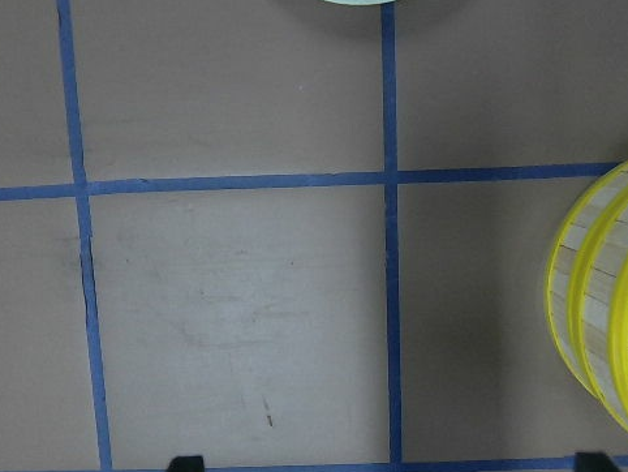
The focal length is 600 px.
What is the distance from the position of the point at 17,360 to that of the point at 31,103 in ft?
0.675

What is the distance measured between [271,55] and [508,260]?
0.241m

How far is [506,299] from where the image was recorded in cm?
47.1

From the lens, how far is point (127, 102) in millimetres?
469

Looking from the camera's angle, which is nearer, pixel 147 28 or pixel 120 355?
pixel 147 28

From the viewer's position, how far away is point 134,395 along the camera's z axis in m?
0.497

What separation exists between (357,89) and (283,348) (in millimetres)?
212

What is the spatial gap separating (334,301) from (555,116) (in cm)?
22.2

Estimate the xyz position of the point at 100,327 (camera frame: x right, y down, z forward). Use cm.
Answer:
(-17.1, 7.4, 49.2)

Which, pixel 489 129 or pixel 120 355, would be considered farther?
pixel 120 355

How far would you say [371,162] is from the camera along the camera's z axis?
0.465m

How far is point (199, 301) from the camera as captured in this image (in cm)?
48.5

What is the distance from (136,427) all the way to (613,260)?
385 mm

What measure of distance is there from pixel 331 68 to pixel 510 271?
0.210m

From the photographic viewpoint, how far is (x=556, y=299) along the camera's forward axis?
435 millimetres

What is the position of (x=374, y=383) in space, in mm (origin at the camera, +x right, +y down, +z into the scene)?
(49, 120, 485)

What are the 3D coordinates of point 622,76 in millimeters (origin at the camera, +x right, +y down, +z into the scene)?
(232, -120, 446)

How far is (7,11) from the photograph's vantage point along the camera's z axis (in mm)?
466

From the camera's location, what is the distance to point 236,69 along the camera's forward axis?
18.18 inches

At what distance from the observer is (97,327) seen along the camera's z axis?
1.614 ft

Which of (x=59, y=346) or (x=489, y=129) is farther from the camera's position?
(x=59, y=346)
